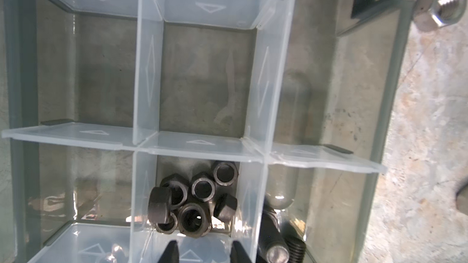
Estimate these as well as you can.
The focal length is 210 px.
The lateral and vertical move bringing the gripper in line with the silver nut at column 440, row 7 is 16 cm right and 10 cm up.
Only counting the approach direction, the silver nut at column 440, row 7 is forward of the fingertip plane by 9 cm.
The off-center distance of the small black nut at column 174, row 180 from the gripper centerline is 2 cm left.
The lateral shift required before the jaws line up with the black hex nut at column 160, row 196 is 3 cm left.
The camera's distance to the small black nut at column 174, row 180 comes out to 15 cm.
